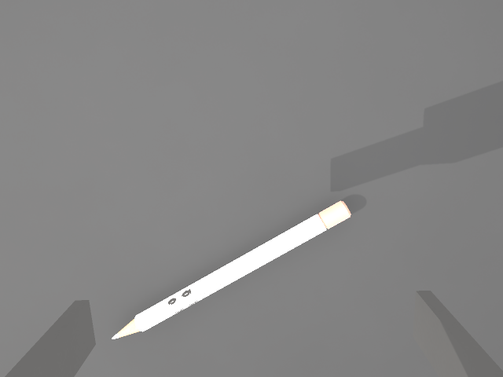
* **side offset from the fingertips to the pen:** 0.3 inches left
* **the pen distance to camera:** 7.6 inches
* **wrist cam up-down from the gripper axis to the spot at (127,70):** 3.2 inches up
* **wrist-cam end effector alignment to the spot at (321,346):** 1.5 inches right, then 2.7 inches down
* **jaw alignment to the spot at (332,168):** 1.6 inches right, then 1.3 inches up
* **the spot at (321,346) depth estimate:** 8.4 inches
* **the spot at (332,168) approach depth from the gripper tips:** 3.2 inches
